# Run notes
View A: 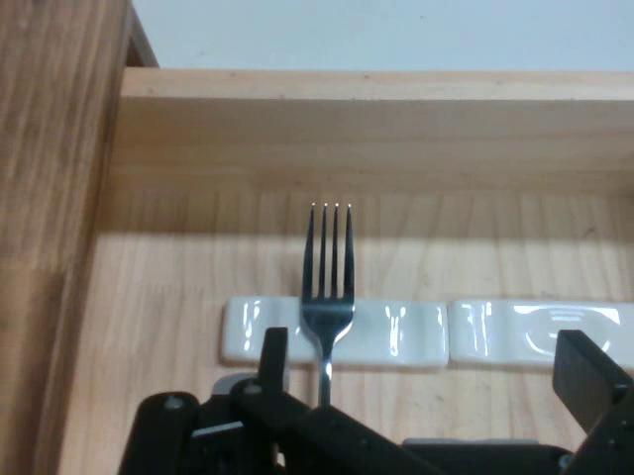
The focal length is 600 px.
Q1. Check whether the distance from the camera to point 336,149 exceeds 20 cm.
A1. yes

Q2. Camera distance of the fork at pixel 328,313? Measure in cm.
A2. 30.3

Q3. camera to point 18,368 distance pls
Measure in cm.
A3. 19.7

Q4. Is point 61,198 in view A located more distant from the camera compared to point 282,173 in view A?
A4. no

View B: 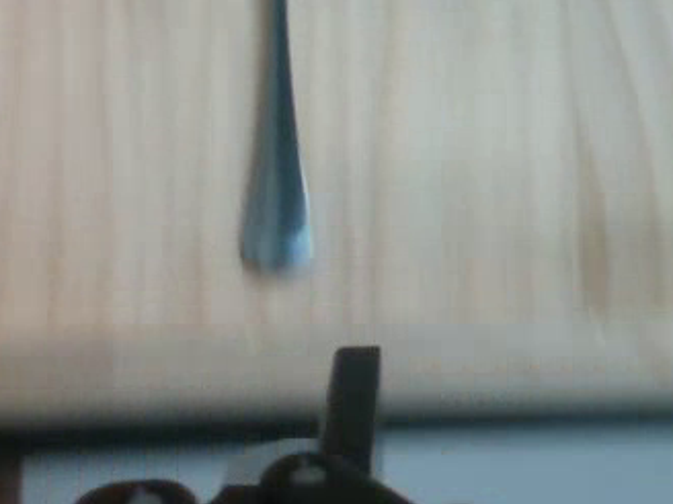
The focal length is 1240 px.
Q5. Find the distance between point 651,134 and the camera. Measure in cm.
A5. 37.8

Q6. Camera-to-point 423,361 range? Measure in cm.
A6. 28.9

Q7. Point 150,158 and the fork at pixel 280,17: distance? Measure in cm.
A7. 6.2

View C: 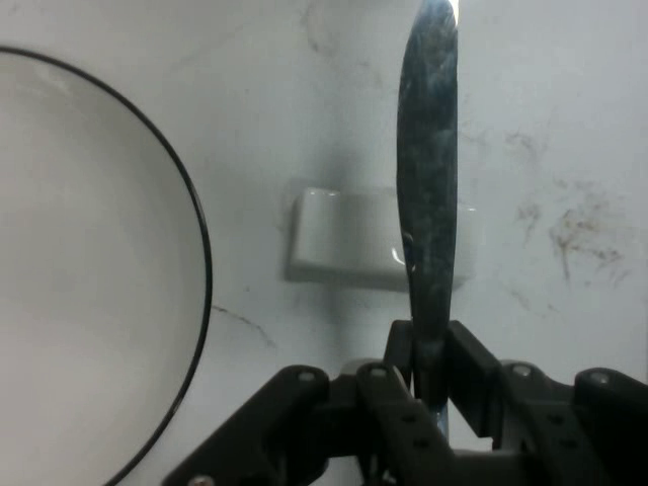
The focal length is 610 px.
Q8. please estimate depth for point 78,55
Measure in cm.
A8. 25.4

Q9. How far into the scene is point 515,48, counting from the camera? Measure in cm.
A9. 26.3

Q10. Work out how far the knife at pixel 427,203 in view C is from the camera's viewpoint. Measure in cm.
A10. 17.4

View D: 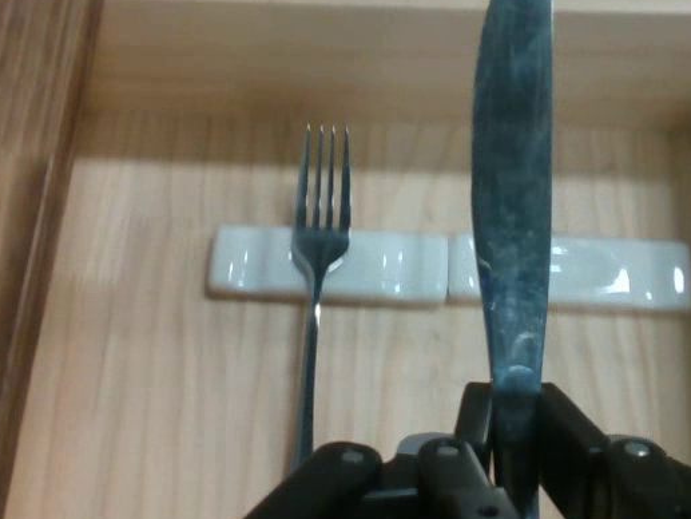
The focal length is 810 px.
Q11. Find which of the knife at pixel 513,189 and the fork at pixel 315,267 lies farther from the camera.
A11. fork

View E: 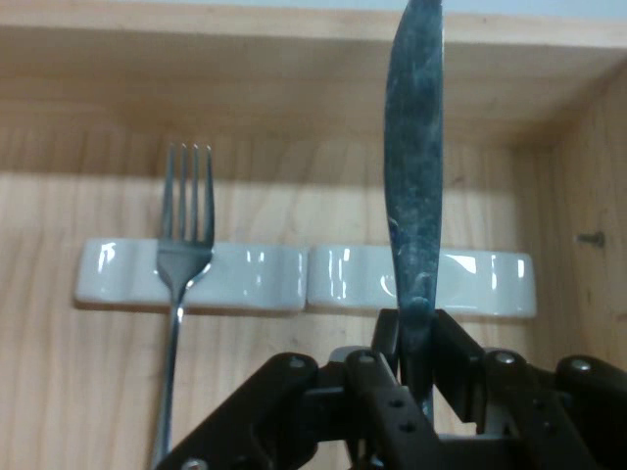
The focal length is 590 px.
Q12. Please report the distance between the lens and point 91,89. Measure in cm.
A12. 29.4

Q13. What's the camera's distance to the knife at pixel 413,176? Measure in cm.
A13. 17.3

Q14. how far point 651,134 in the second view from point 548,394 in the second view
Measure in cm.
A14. 12.2

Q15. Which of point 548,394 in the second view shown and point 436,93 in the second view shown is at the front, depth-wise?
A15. point 548,394 in the second view shown

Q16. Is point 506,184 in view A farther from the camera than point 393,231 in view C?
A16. yes

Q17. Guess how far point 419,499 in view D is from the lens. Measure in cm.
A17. 13.2

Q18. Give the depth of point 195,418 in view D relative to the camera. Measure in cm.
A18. 37.4

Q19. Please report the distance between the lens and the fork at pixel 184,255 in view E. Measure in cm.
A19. 29.6

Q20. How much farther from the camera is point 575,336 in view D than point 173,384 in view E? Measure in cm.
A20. 8.9

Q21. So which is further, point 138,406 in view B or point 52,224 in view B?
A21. point 52,224 in view B

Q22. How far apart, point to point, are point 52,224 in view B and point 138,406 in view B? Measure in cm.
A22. 11.8

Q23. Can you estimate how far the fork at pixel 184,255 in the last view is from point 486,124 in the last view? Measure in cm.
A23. 17.0

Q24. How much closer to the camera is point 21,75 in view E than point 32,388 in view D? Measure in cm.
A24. 9.6

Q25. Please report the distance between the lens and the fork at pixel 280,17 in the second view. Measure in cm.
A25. 40.2

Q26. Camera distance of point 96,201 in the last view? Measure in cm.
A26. 32.0

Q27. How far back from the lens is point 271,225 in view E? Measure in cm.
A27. 31.8

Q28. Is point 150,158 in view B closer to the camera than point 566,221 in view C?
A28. no

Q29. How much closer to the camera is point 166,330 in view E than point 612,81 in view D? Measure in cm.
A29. 8.2

